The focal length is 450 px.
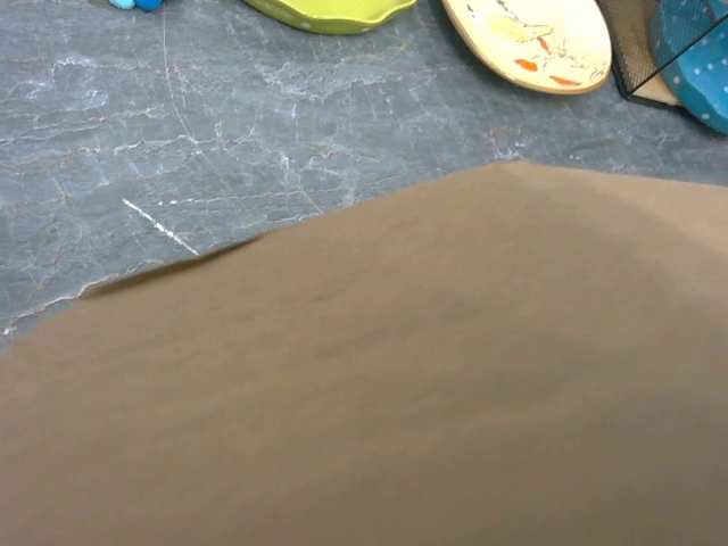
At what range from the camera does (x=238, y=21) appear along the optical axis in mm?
320

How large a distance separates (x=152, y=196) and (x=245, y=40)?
0.14 meters

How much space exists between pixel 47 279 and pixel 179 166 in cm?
9.4

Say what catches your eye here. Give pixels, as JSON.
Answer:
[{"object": "cardboard", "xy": [432, 375]}]

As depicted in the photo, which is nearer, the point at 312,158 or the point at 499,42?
the point at 312,158

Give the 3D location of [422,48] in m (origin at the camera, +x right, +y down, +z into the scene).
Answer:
(0.045, -0.193, 0.379)

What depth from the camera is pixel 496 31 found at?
0.41 metres

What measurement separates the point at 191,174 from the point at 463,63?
259 millimetres

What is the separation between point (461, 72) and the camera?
0.39 metres

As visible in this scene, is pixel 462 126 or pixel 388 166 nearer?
pixel 388 166

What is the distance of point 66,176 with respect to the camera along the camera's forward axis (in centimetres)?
24.4

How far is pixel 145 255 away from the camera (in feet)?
0.81

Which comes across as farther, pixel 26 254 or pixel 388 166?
pixel 388 166

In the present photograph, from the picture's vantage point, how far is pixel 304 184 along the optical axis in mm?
296

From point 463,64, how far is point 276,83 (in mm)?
174

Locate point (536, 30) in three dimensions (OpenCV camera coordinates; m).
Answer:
(0.162, -0.239, 0.433)

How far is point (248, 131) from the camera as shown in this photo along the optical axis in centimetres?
29.4

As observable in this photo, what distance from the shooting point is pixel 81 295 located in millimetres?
228
